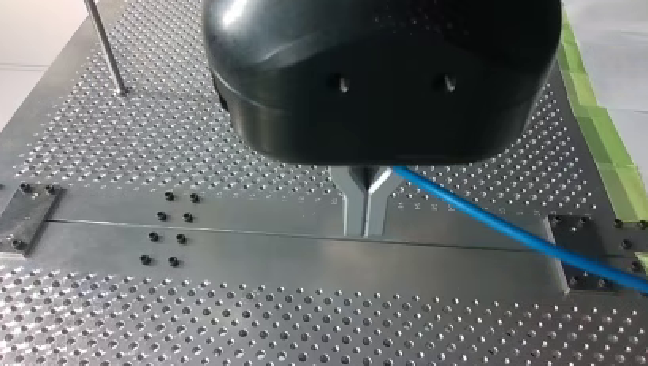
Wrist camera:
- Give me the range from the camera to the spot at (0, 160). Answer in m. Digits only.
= 0.615
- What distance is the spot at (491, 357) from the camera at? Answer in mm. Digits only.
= 449
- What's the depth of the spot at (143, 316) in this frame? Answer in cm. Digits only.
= 47.4
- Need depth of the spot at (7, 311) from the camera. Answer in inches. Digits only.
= 18.7
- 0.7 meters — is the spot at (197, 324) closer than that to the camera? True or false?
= true
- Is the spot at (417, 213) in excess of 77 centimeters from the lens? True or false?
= false
